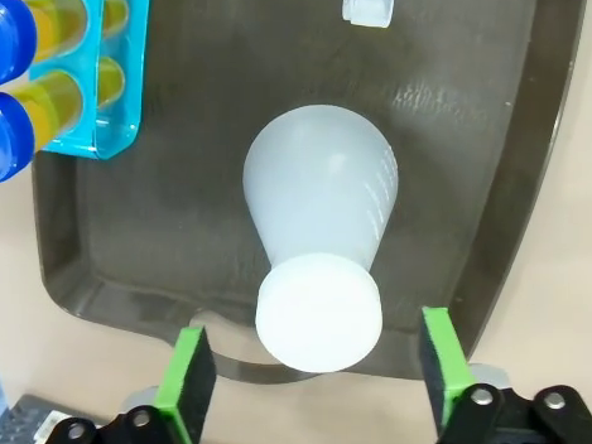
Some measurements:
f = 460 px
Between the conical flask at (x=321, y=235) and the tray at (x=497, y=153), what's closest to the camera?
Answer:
I'd say the conical flask.
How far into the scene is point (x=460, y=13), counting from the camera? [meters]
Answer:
I'd estimate 0.216m.
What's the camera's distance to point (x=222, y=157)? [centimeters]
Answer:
Estimated at 25.7cm.
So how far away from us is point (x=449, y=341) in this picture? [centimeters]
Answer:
12.6cm from the camera.
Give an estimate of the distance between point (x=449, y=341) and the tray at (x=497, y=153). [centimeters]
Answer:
They're about 15.9cm apart.
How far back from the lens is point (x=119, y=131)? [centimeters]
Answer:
Approximately 22.1cm.
